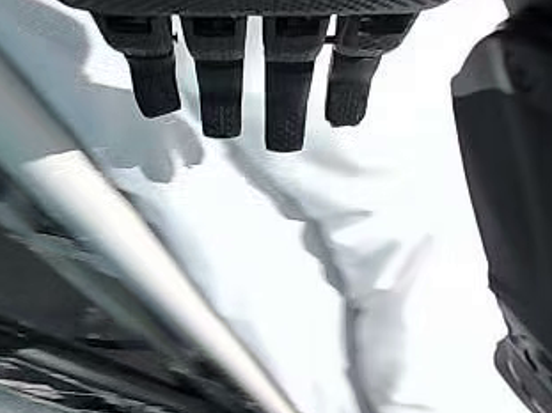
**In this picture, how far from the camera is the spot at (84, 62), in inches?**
Looks like 7.8in.

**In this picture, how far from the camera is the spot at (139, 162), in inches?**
Looks like 9.2in.

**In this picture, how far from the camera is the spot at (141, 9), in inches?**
Looks like 3.3in.

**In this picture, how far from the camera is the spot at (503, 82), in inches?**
Looks like 2.9in.

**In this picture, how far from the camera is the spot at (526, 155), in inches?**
Looks like 3.0in.

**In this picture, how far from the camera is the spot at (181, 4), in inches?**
Looks like 3.2in.

